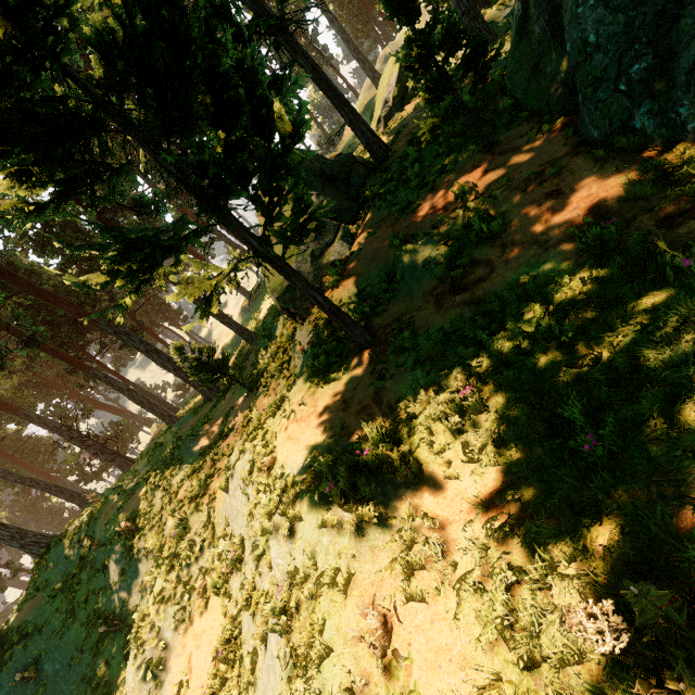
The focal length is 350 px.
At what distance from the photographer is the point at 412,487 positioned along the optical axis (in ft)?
14.0

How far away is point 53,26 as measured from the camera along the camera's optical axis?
4.12 m

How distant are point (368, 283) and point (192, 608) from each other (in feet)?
31.4

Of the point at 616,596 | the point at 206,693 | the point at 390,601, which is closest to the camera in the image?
the point at 616,596

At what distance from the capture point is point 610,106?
5227 mm

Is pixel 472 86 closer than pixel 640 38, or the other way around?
pixel 640 38

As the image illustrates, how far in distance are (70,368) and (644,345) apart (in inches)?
1793

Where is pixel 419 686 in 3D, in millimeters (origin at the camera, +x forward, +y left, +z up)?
(2836, -589, -2769)

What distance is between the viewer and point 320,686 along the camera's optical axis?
125 inches

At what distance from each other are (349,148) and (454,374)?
35.5 meters

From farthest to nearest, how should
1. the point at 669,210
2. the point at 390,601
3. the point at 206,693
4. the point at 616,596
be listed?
the point at 206,693 > the point at 669,210 > the point at 390,601 > the point at 616,596

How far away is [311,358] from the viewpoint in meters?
8.18

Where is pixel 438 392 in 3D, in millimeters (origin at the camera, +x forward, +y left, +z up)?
(5035, -1314, -653)

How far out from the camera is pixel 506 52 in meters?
11.0

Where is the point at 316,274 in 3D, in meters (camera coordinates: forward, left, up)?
(9.79, 0.87, 2.06)

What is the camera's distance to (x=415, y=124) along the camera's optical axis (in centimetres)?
1138

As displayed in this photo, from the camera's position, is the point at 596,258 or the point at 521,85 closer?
the point at 596,258

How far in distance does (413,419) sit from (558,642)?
2.83 metres

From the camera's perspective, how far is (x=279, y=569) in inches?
178

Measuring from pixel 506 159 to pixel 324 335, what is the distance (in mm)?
5438

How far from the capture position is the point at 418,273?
24.3 feet

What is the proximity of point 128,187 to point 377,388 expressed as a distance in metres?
41.4

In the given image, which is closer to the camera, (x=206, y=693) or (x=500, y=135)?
(x=206, y=693)
